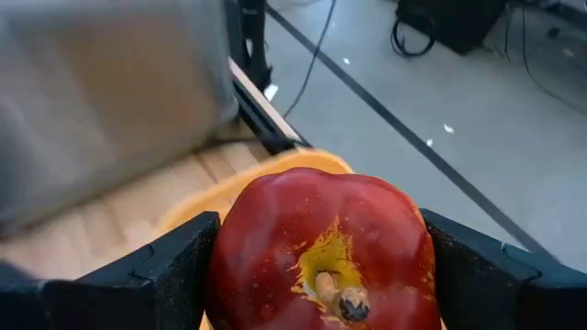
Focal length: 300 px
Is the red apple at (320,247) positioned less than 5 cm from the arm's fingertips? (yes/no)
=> Yes
